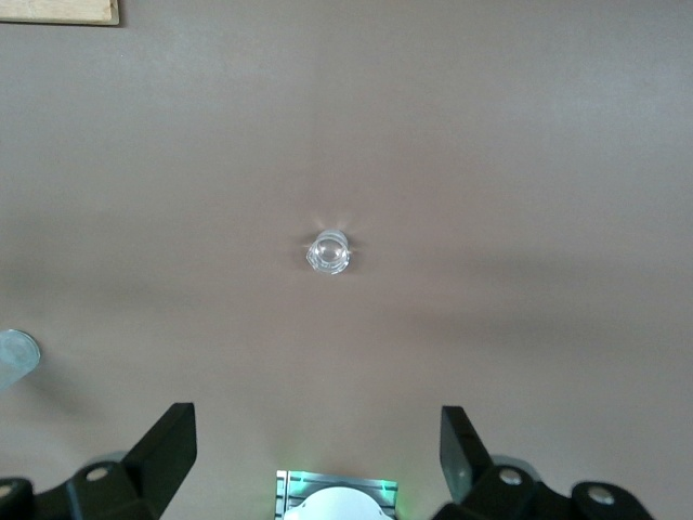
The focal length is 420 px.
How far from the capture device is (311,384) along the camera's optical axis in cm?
62.9

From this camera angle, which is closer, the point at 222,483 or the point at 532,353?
the point at 532,353

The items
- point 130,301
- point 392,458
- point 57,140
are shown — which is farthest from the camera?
point 392,458

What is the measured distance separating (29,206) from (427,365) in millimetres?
597

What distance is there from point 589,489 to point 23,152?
0.688 m

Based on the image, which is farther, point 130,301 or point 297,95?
point 130,301

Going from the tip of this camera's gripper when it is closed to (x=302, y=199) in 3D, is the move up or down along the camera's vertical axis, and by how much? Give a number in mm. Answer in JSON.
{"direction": "up", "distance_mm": 141}

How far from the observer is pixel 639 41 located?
48.9 cm

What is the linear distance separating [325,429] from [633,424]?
1.547 ft

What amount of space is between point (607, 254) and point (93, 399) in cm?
78.6

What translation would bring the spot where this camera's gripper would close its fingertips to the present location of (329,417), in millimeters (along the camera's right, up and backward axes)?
(-19, -181, -481)

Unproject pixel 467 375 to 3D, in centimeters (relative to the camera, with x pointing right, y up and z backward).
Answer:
(17.4, -16.8, -61.7)

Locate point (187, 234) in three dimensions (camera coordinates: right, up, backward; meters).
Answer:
(-0.220, 0.037, -0.570)

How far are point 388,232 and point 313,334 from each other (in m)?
0.183

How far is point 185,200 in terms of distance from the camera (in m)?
0.557

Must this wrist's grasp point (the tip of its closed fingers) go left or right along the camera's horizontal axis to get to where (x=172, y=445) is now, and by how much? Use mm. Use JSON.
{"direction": "left", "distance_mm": 44}

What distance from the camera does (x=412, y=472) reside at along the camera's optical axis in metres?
0.670

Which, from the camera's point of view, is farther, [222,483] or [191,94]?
[222,483]

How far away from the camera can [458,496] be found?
12.3 centimetres

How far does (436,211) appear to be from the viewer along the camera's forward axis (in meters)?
0.551

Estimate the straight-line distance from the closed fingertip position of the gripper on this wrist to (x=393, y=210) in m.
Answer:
0.415

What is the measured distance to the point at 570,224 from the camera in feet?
1.808

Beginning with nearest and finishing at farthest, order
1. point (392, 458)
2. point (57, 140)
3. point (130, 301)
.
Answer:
point (57, 140) < point (130, 301) < point (392, 458)

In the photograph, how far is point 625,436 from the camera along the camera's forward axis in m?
0.638

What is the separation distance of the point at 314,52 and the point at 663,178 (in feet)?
1.534

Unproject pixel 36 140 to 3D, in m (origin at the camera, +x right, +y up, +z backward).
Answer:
(-0.408, 0.158, -0.540)

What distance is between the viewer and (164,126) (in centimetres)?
53.1
